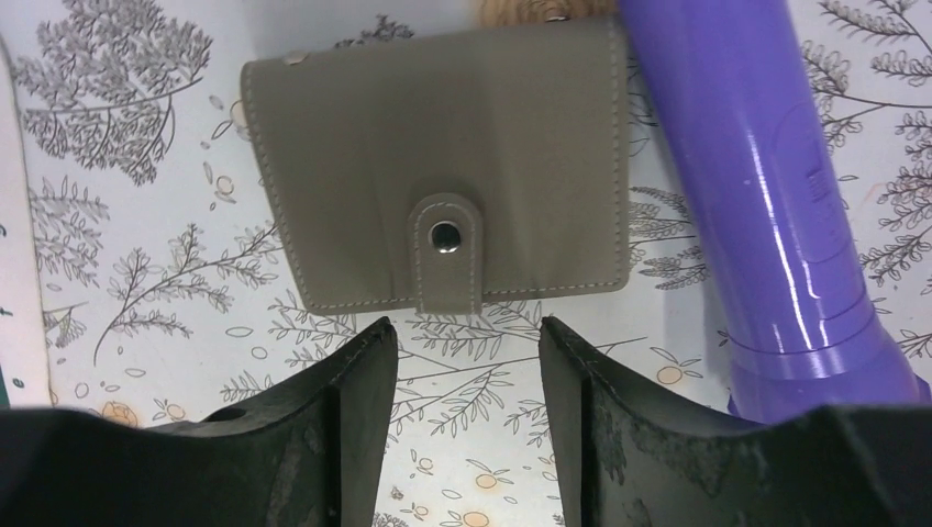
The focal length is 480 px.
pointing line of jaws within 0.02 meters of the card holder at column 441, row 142 No.
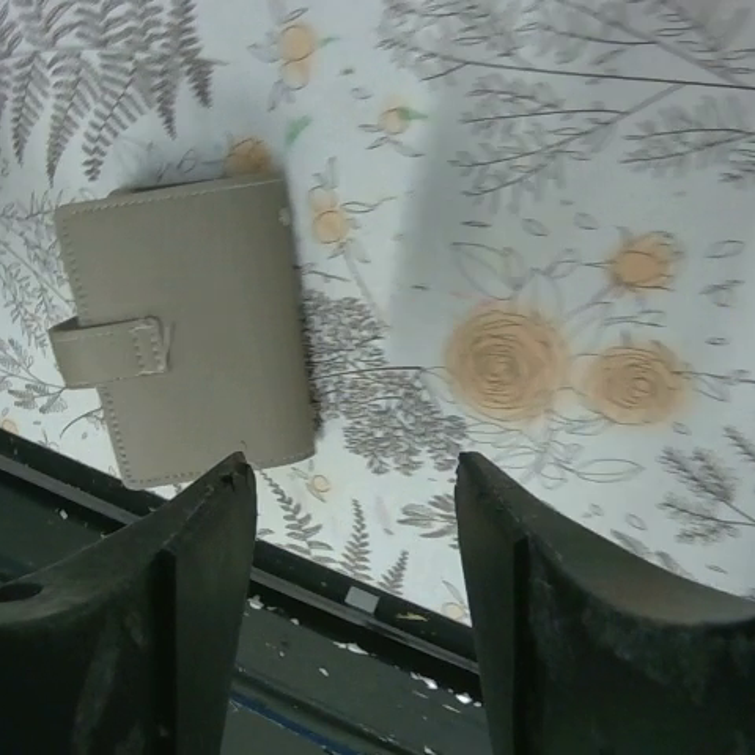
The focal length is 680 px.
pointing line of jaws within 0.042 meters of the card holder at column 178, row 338 No.
